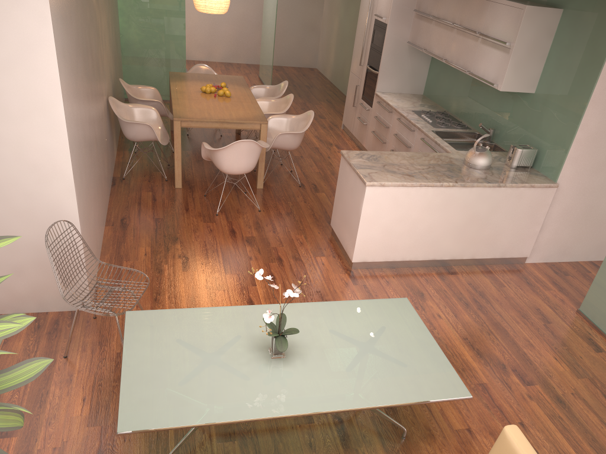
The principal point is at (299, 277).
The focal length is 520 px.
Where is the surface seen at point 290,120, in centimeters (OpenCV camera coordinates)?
(-11, -193, 643)

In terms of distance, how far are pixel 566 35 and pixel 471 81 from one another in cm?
152

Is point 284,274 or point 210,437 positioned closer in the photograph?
point 210,437

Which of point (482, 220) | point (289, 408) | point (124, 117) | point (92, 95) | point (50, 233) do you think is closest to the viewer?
point (289, 408)

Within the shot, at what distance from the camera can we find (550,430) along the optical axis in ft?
11.5

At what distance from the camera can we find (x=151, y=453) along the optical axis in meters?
3.01

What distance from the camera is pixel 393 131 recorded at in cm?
669

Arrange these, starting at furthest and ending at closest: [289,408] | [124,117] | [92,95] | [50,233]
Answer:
[124,117], [92,95], [50,233], [289,408]

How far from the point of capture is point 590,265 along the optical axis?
553 cm

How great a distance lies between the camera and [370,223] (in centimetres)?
467

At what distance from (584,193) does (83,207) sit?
4537 mm

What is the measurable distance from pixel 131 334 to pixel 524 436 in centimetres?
212

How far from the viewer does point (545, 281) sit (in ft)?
16.9

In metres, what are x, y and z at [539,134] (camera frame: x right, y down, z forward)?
(2.35, -1.40, 5.10)

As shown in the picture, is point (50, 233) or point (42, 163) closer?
point (42, 163)

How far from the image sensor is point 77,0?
391 centimetres

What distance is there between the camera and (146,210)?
548 cm

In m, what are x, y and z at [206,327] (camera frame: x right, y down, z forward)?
(-0.56, 0.30, 3.13)

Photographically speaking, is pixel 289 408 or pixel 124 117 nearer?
pixel 289 408

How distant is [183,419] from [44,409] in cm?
119

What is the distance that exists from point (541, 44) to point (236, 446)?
451 cm

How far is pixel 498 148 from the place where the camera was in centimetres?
569

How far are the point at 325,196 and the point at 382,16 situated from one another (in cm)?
266
